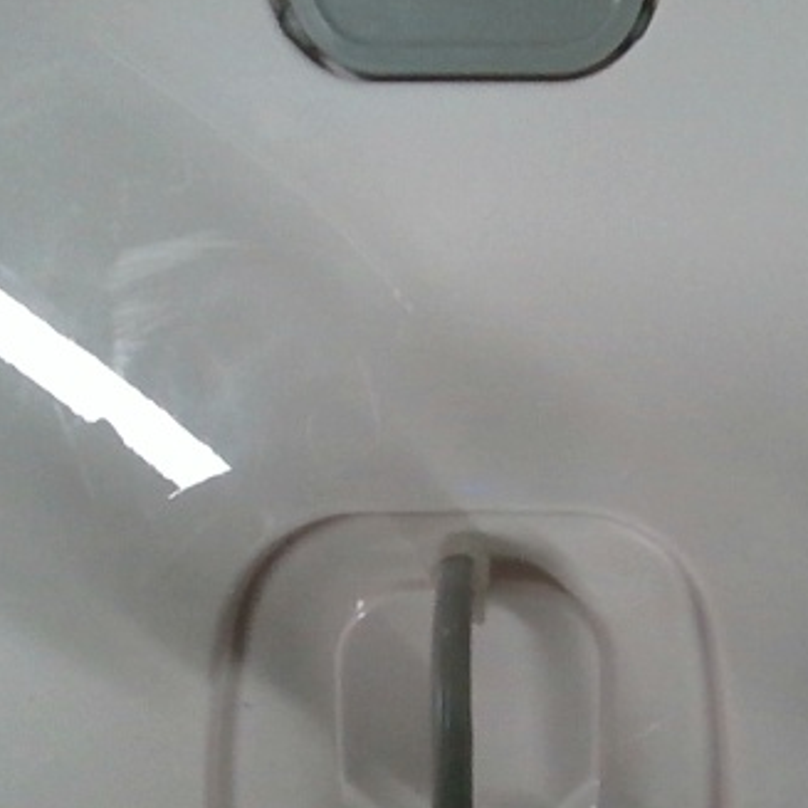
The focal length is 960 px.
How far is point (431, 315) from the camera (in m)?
0.167
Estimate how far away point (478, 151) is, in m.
0.164
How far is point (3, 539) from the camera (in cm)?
17.0
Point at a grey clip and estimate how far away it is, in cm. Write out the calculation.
Location: (391, 8)
Endpoints: (292, 9), (643, 9)
Size in the image = 643 - 292 = 351 px
True size ~ 5.8 cm
Distance = focal length * true size / size in the image = 960 * 5.8 / 351 = 15.9 cm
